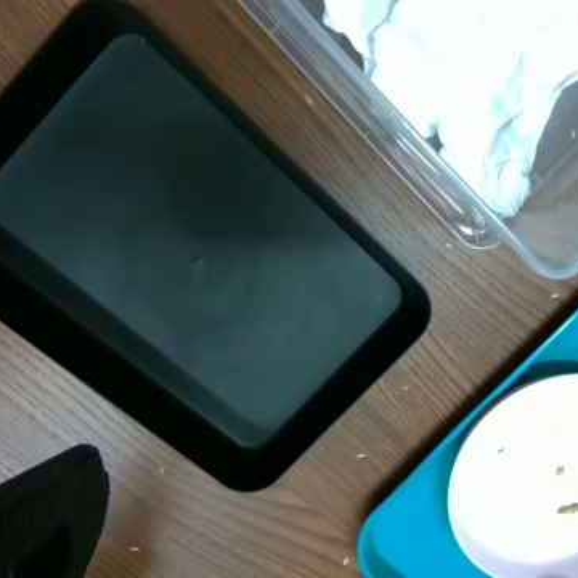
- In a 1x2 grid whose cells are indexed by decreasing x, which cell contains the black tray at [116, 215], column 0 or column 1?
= column 1
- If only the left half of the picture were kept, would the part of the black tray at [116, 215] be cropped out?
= no
